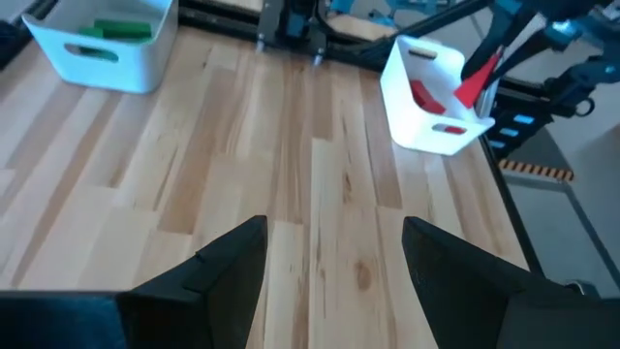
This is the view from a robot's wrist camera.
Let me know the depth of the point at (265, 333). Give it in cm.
30.9 cm
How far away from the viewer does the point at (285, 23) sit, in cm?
55.1 cm
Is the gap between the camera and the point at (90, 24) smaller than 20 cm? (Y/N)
N
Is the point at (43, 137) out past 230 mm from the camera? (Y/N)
Y
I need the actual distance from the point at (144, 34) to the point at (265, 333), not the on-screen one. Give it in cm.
47.4 cm
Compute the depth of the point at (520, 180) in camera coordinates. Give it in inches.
79.3 in
